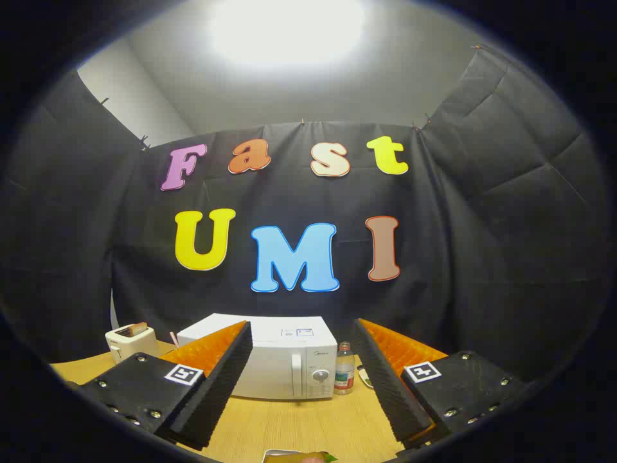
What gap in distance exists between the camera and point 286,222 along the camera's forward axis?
0.843 metres

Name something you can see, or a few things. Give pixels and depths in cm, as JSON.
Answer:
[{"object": "shut microwave", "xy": [273, 361], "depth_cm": 37.6}]

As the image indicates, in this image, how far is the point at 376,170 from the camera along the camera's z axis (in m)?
0.898

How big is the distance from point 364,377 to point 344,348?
0.711ft

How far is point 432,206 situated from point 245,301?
0.902 meters

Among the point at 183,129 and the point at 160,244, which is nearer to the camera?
the point at 160,244

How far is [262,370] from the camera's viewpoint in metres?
0.369

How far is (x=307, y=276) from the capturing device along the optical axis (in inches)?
30.70

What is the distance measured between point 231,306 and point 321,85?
237.2 cm

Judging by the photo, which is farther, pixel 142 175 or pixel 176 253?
pixel 142 175

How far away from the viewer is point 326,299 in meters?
0.760

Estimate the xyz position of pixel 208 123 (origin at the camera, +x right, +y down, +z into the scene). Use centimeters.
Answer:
(-131.7, -167.1, 223.6)

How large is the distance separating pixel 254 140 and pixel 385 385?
116.3cm

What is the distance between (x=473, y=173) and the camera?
601 mm

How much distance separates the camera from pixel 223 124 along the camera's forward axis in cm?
227.3

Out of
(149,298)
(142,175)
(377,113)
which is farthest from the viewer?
(377,113)

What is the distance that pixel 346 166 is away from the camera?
91.4cm

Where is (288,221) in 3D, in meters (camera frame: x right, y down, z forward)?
(-0.081, -0.046, 0.844)
